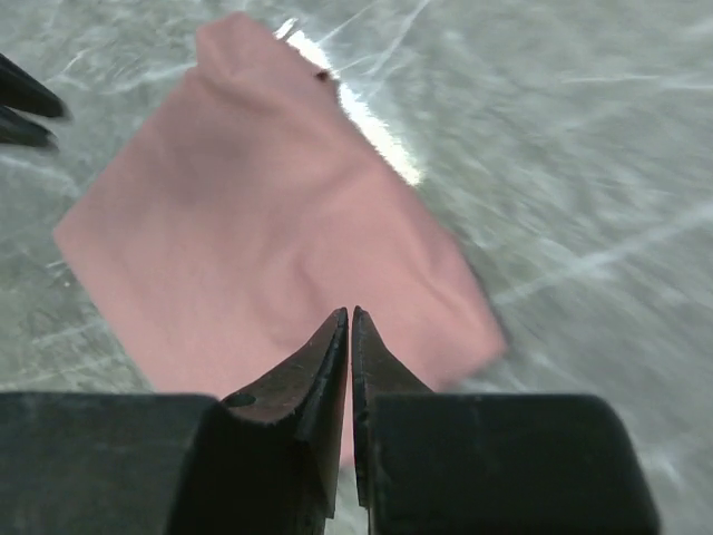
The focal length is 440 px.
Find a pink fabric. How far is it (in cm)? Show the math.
Location: (248, 216)
Edge pixels: (135, 358), (386, 163)
Size in the image = √((386 − 135)² + (358 − 163)²) = 318 px
Actual size ≈ 20.3 cm
Depth = focal length × actual size / size in the image = 440 × 20.3 / 318 = 28.1 cm
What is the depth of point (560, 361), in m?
0.257
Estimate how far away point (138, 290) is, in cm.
28.6
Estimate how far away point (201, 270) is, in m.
0.277
